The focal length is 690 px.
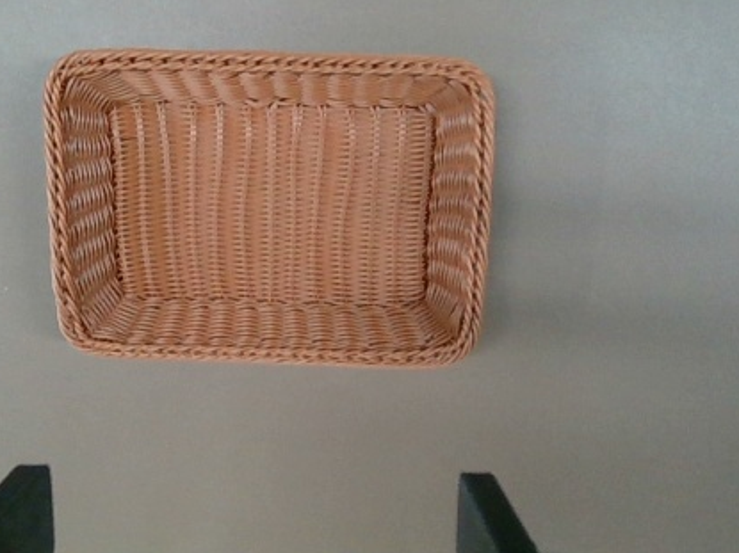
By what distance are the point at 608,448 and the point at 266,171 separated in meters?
0.409

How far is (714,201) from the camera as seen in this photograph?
24.66 inches

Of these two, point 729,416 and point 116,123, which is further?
point 729,416

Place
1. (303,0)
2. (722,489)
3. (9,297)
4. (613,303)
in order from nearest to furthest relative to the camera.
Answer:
(303,0) → (9,297) → (613,303) → (722,489)

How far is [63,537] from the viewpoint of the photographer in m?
0.649

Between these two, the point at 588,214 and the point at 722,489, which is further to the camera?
the point at 722,489

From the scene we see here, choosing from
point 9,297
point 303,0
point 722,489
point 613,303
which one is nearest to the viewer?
point 303,0

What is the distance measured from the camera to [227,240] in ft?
1.952

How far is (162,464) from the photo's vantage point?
0.641m

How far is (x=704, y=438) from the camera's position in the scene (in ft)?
2.231

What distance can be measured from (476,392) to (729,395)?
0.233 metres

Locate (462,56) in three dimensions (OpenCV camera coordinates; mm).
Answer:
(76, -184, 578)

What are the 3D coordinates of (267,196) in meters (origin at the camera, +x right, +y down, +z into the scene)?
(-0.088, -0.069, 0.589)

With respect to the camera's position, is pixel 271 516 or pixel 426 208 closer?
pixel 426 208

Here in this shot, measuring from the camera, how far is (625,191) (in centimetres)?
61.7

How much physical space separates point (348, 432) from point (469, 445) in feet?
0.373

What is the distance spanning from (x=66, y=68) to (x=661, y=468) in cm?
63.3

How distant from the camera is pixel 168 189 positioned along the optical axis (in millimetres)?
579

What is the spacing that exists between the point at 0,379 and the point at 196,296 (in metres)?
0.201

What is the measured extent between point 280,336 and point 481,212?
0.192m

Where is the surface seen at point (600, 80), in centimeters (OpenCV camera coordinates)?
(19.3, -16.5, 59.3)

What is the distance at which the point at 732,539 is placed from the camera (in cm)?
70.7

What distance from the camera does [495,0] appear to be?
570mm
